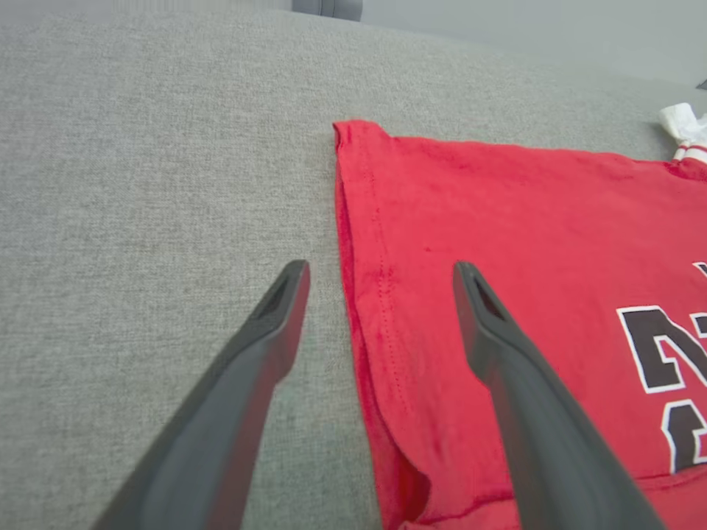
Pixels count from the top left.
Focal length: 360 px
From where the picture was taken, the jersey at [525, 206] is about 20.1 cm away.
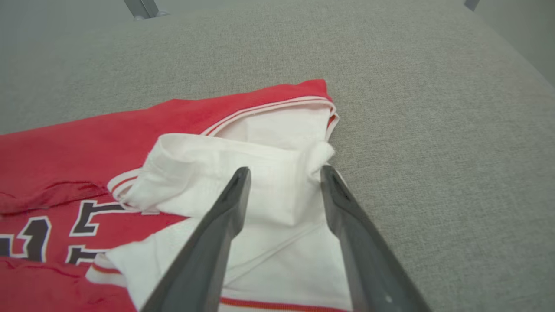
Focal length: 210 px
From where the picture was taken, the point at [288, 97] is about 15.3 cm away.
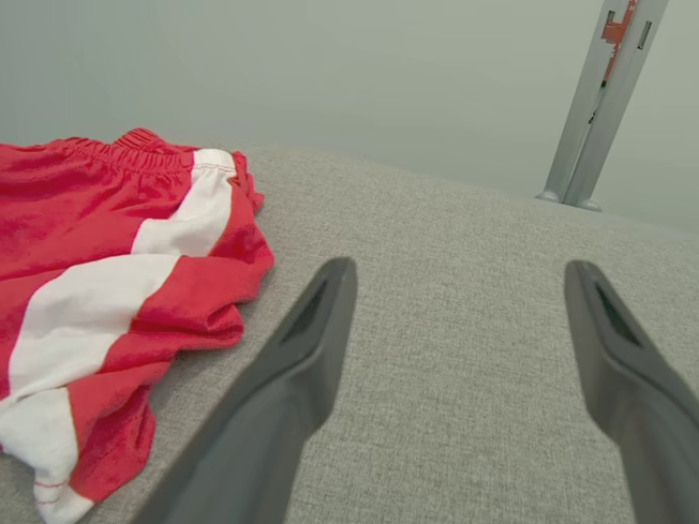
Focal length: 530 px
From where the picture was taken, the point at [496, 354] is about 26.2 cm away.
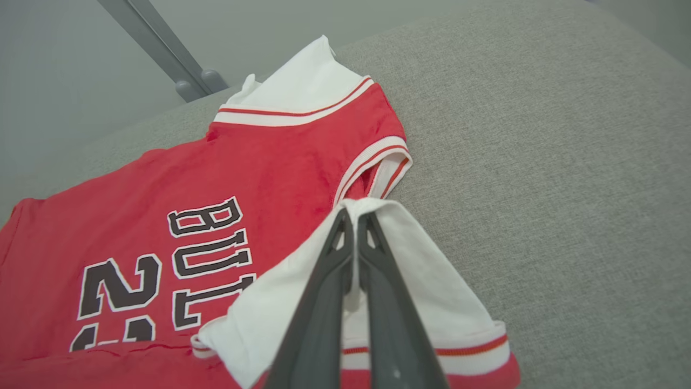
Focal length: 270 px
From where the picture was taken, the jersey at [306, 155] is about 21.5 cm away.
